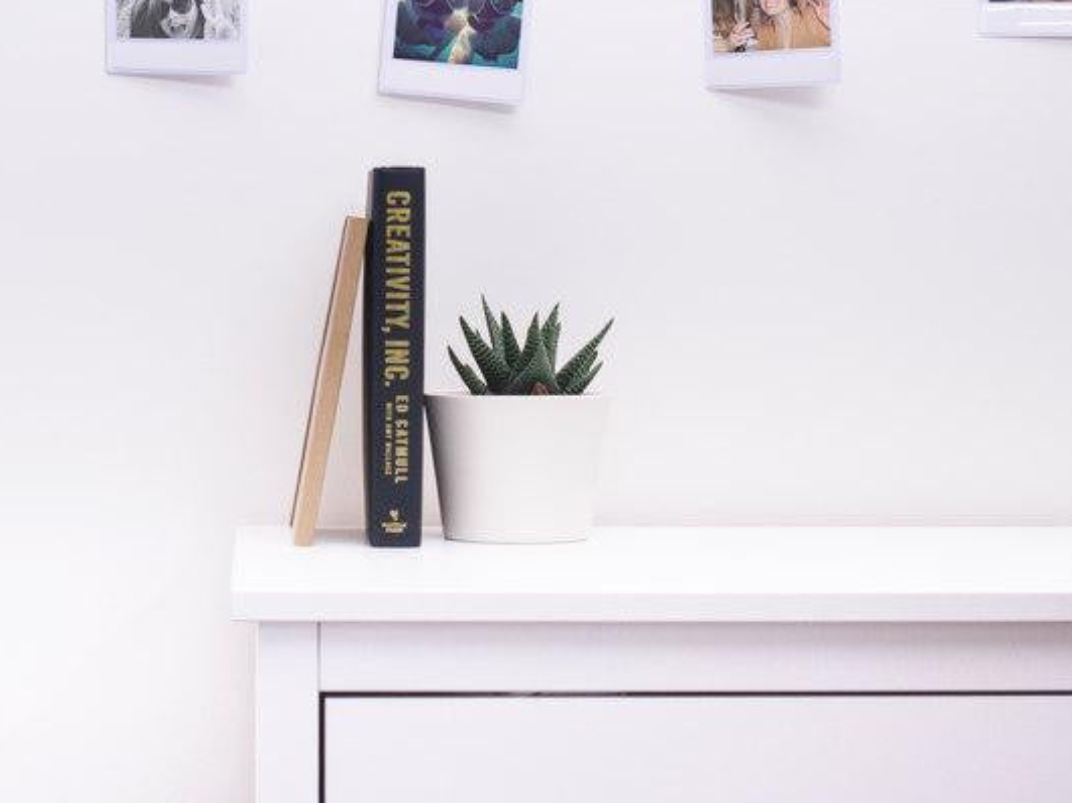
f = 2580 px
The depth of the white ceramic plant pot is 1.6 meters.
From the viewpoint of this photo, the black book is 1.5 meters away.
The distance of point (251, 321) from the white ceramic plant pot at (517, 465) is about 0.2 meters.
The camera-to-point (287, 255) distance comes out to 1.7 meters.
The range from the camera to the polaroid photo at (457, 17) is 1.7 meters.
